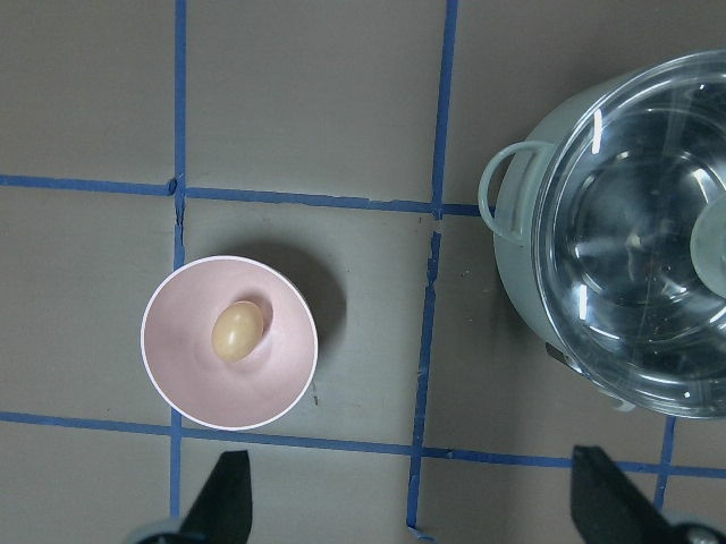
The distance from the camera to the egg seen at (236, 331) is 47.6 centimeters.
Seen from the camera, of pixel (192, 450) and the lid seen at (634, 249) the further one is pixel (192, 450).
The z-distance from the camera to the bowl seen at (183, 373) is 47.2 centimeters.
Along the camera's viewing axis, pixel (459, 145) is 47.4 centimeters out.
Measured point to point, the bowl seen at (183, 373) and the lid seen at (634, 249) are 40.8 centimeters apart.
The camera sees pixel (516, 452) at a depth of 51.4 centimeters.
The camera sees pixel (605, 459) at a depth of 13.5 centimeters.
